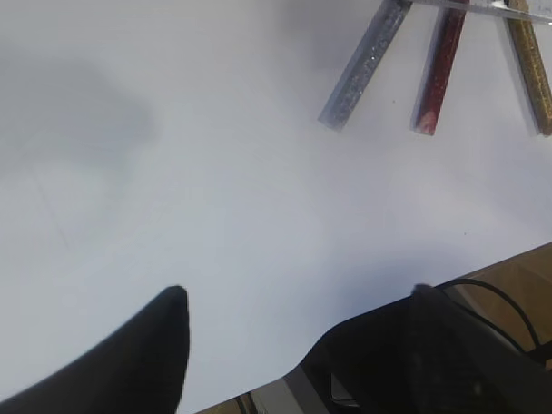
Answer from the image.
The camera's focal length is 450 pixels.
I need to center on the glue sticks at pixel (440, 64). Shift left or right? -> Right.
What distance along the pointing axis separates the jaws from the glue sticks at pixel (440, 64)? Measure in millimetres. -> 243mm.
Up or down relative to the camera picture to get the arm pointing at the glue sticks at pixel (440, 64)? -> Up.
